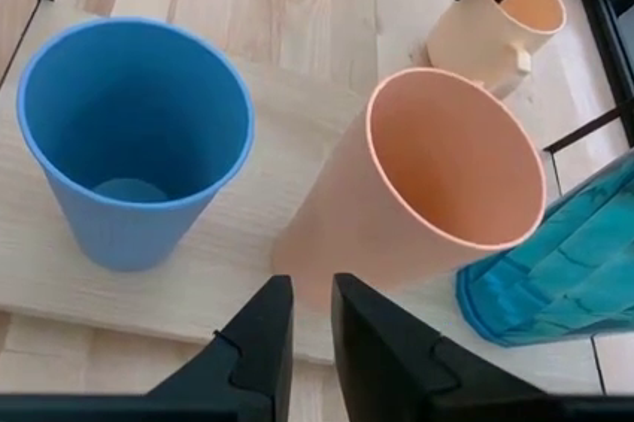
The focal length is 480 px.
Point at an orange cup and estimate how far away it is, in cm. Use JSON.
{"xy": [425, 200], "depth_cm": 23.2}
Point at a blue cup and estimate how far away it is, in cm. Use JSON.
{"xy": [133, 102], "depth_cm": 21.8}
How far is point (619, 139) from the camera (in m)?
0.506
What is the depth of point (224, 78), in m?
0.191
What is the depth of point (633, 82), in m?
0.532
